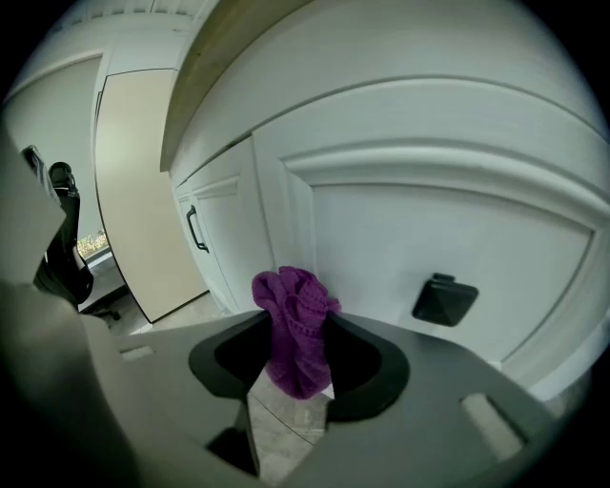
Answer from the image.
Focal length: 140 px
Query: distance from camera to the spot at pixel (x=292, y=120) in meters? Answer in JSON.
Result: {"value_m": 0.074}
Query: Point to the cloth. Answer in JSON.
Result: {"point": [294, 321]}
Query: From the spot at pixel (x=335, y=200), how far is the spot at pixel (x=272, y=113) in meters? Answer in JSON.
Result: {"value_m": 0.077}
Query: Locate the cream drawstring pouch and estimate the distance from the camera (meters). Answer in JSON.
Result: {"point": null, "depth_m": null}
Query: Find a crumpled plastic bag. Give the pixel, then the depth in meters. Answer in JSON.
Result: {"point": null, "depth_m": null}
